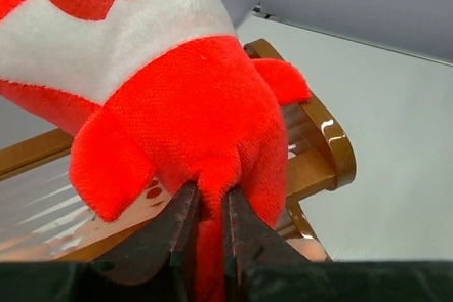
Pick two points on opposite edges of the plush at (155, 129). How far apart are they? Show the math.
True span ≈ 8.5 cm
Endpoints: (77, 189), (248, 58)
Span in the image = √((248 - 77)² + (189 - 58)²) = 215 px
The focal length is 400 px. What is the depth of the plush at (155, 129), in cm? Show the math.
Depth = focal length · true span / span in the image = 400 · 8.5 / 215 = 15.8 cm
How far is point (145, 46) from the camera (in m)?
0.157
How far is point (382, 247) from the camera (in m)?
0.462
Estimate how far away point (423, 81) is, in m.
0.618
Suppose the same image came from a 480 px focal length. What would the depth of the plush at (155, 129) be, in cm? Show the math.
Depth = focal length · true span / span in the image = 480 · 8.5 / 215 = 19.0 cm
